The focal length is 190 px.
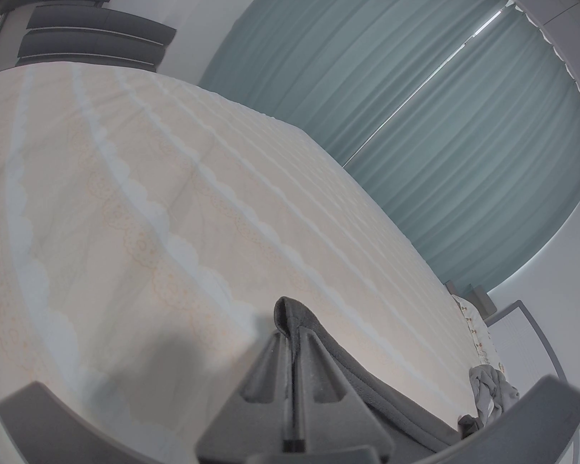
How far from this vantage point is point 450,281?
125.8cm

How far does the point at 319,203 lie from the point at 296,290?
0.207 m

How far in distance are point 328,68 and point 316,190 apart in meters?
1.346

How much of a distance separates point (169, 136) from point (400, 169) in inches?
53.58

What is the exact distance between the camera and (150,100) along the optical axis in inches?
7.49

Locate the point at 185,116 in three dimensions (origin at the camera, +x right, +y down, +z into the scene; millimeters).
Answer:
(-150, -166, 221)

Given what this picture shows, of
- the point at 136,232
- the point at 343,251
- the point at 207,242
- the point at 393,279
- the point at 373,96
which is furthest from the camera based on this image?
the point at 373,96

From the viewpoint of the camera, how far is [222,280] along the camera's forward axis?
0.355 ft

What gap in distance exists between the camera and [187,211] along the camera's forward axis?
124 mm

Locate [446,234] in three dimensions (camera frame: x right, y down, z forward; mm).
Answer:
(1185, 12, 1144)

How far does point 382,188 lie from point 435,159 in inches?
16.89

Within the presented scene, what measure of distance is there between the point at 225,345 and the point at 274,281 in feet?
0.199

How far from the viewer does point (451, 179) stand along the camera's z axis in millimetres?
1010

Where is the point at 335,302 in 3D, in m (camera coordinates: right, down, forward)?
(0.043, 0.067, 0.165)

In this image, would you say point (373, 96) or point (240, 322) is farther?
point (373, 96)

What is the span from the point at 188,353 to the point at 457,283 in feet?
6.410

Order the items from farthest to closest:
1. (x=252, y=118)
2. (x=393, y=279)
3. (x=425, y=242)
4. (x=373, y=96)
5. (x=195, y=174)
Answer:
(x=425, y=242)
(x=373, y=96)
(x=252, y=118)
(x=393, y=279)
(x=195, y=174)

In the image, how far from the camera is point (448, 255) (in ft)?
3.897

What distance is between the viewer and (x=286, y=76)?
1210 mm

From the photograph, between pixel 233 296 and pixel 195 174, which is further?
pixel 195 174

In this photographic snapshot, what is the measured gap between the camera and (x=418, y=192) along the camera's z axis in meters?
1.136

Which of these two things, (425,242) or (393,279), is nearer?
(393,279)

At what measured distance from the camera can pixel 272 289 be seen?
0.129m
